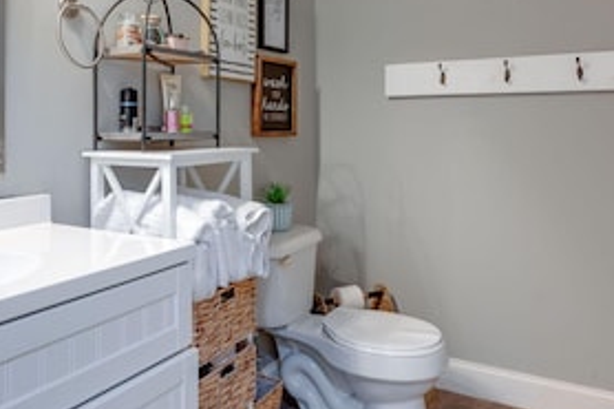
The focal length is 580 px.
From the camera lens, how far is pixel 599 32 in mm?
2200

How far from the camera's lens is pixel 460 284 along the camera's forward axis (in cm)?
253

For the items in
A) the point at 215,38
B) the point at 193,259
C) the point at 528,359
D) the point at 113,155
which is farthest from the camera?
the point at 528,359

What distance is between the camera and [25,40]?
1.32 m

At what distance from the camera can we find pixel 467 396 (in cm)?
257

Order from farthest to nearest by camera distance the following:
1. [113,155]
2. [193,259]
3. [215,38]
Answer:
[215,38] > [113,155] > [193,259]

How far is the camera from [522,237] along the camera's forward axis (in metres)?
2.41

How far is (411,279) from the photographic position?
103 inches

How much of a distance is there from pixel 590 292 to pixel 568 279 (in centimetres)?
8

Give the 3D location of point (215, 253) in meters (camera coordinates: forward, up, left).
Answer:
(1.41, -0.11, 0.23)

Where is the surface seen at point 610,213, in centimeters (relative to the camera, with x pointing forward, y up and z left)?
(228, -1, -106)

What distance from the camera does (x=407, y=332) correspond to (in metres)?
2.03

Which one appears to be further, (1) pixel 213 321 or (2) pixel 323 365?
(2) pixel 323 365

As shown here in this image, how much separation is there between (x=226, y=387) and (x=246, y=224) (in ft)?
1.45

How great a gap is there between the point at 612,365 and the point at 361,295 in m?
0.90

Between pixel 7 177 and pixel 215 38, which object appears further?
pixel 215 38

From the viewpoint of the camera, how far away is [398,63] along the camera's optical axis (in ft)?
8.21

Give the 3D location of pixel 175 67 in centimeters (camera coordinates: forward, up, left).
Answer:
(179, 44, 43)

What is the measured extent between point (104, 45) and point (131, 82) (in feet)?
0.52

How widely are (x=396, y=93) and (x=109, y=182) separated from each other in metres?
1.40

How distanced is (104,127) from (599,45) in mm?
1772

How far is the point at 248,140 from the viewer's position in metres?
2.26

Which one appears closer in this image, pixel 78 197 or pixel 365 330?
pixel 78 197
